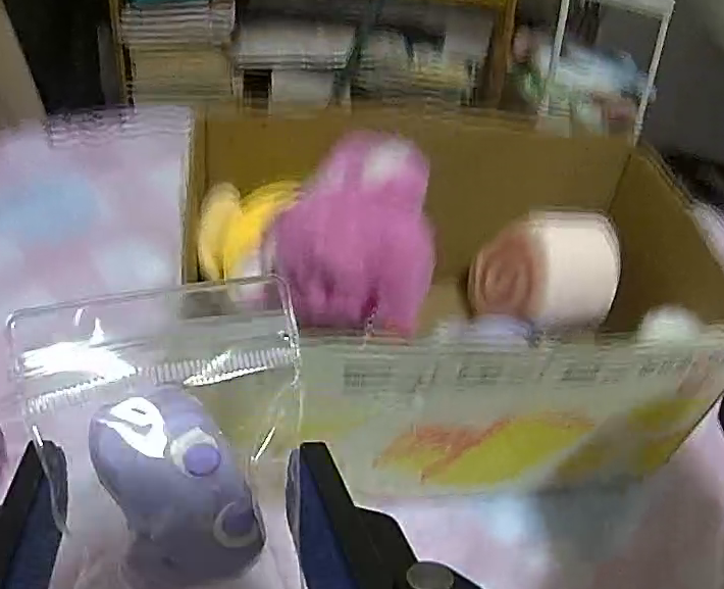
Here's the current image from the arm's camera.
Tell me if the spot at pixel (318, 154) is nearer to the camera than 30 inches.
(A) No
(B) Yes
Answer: B
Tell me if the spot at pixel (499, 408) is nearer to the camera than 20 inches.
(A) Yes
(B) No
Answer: A
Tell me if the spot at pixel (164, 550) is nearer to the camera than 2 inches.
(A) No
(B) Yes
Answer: A
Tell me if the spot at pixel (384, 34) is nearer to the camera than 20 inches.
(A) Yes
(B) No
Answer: B
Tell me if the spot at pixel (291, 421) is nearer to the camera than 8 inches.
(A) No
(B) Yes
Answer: B
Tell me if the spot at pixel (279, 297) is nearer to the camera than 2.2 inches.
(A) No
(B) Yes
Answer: A
